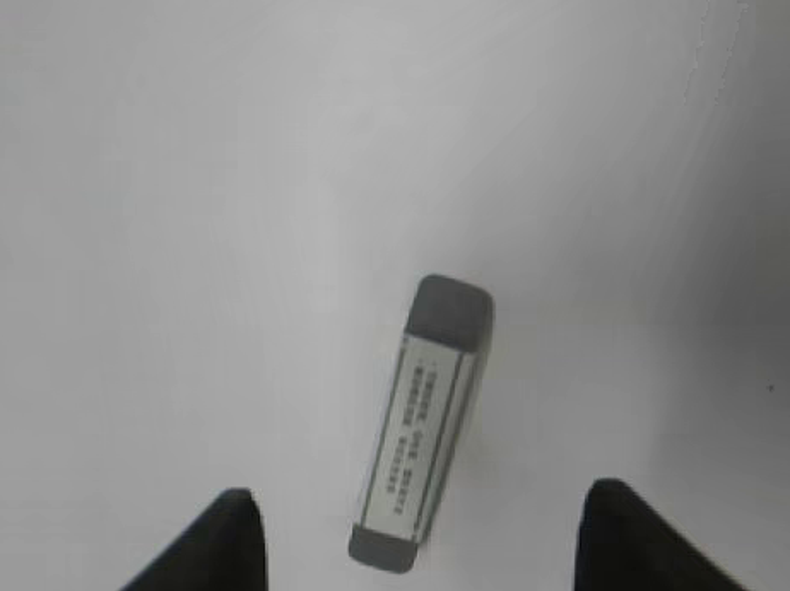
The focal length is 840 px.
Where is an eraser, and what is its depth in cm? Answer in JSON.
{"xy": [452, 313], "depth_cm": 17.0}
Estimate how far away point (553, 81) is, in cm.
15.8
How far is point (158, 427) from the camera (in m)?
0.194
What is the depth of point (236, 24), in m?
0.163
